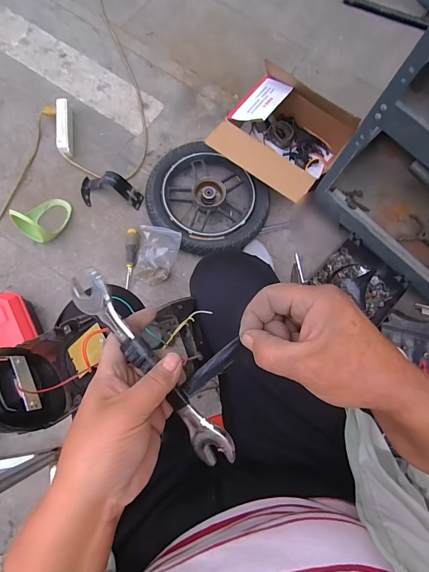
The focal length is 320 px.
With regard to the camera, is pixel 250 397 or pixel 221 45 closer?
pixel 250 397

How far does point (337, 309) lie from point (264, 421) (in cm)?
25.5

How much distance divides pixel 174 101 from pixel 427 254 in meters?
0.94

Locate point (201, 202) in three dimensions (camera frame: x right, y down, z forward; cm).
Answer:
(-4.0, -25.1, 94.6)

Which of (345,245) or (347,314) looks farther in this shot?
(345,245)

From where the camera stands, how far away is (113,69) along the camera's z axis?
1.09m

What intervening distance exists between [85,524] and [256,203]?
2.772 feet

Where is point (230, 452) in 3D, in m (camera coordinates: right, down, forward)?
(0.013, 0.134, 0.255)

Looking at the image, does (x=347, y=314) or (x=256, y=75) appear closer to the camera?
(x=347, y=314)

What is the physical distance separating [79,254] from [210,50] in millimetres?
892

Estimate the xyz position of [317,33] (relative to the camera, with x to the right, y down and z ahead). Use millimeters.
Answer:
(378, -929, 1162)

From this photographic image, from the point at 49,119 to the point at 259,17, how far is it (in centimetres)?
86.2

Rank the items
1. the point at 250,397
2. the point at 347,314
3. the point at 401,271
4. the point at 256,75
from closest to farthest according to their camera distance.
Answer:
the point at 347,314 < the point at 250,397 < the point at 401,271 < the point at 256,75

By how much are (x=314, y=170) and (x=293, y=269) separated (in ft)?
1.12

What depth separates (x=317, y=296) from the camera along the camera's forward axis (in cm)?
22.1

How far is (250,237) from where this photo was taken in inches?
35.63

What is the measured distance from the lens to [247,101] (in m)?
0.94

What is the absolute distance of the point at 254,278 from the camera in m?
0.46

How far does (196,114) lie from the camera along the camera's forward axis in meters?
1.08

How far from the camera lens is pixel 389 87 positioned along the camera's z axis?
1.858 ft

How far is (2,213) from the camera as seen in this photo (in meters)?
0.95

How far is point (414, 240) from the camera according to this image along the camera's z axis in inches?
35.70

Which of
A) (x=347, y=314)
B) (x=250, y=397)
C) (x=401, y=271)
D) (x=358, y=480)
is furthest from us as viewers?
(x=401, y=271)
